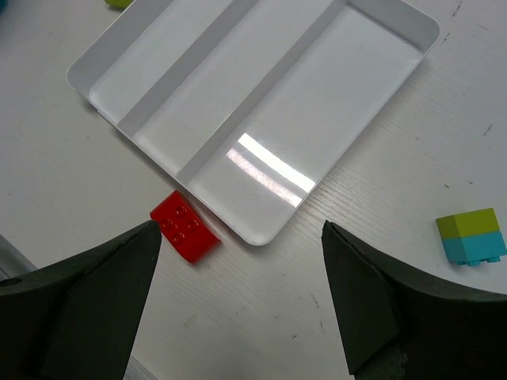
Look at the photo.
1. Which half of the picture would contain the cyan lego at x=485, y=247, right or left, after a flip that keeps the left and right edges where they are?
right
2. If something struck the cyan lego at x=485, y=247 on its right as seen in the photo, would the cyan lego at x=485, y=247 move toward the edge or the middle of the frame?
the middle
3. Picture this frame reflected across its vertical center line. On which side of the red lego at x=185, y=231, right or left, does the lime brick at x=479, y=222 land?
left
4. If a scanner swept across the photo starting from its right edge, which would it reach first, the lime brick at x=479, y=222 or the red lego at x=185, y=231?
the lime brick
